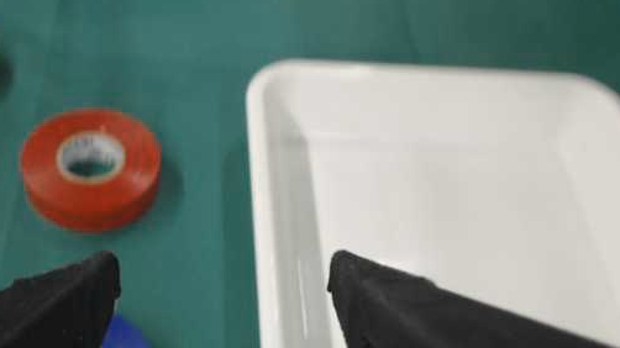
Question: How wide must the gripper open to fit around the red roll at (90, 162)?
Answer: 7.2 centimeters.

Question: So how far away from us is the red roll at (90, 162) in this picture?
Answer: 45.4 centimeters.

